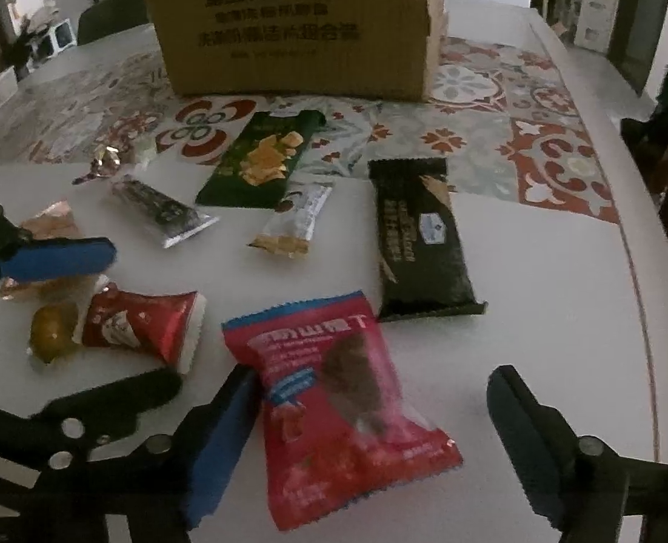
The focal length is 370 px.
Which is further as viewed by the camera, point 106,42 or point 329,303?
point 106,42

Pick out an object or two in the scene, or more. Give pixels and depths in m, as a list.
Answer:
- patterned mat [489,116]: 0.230 m
- gold-wrapped candy [104,164]: 0.226 m
- green chip bag [262,158]: 0.199 m
- dark bar [162,210]: 0.174 m
- long black pack [422,237]: 0.153 m
- small white pack [295,219]: 0.165 m

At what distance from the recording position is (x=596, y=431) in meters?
0.10

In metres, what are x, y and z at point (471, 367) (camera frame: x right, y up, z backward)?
(0.049, -0.035, -0.126)

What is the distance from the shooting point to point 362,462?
0.295ft

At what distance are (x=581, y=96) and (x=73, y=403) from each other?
38.7 centimetres

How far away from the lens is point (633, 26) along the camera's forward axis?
179.3 centimetres

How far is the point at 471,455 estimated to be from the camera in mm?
107

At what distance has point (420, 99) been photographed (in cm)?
23.9

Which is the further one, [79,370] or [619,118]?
[619,118]

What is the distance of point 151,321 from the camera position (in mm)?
133

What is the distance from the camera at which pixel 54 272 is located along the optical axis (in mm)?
135

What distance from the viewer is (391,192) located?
174 mm

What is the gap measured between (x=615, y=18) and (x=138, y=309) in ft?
12.30

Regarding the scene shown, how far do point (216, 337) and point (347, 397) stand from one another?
67 mm

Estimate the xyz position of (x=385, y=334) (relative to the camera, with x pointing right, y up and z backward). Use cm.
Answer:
(1.9, -2.4, -13.9)

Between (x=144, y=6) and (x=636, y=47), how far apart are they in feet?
10.60

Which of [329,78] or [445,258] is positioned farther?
[329,78]
